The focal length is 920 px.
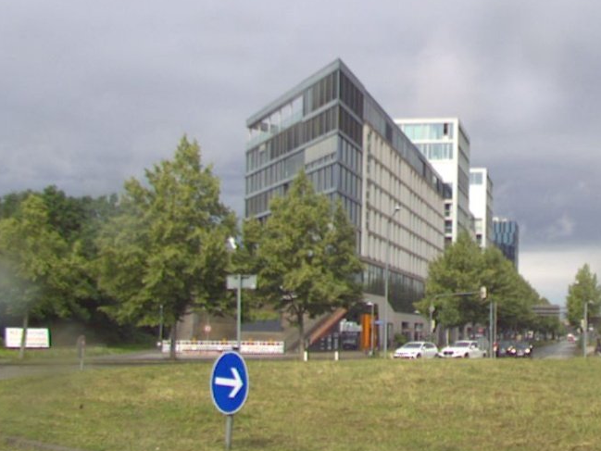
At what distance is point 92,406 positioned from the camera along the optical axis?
14905 millimetres

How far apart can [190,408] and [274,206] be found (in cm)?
4978

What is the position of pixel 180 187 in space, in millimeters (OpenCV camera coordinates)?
(-7325, -2289, 60621)

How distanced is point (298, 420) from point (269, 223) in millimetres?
51325

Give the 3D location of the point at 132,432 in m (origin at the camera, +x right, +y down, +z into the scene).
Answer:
(-1.77, 2.18, 10.23)

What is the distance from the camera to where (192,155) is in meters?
59.5

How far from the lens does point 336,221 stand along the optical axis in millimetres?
62190

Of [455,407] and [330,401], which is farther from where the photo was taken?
[330,401]

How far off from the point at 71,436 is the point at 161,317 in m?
46.1

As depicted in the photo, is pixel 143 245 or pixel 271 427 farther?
pixel 143 245

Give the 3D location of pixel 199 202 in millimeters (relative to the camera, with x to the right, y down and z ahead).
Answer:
(-6253, -1365, 61277)

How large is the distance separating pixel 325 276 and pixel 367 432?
169 feet

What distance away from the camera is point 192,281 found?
2225 inches

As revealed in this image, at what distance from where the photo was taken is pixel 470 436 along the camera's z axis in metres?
9.73

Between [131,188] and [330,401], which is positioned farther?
[131,188]

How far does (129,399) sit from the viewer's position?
50.7 ft

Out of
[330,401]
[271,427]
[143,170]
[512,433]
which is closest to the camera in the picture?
[512,433]

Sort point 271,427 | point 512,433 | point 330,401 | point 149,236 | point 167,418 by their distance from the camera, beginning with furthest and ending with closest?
point 149,236
point 330,401
point 167,418
point 271,427
point 512,433

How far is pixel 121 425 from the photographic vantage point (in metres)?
11.7

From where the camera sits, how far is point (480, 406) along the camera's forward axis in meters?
13.5

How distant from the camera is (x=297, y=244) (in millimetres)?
62108

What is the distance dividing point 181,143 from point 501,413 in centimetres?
4978

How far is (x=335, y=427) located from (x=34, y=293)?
43.7 m
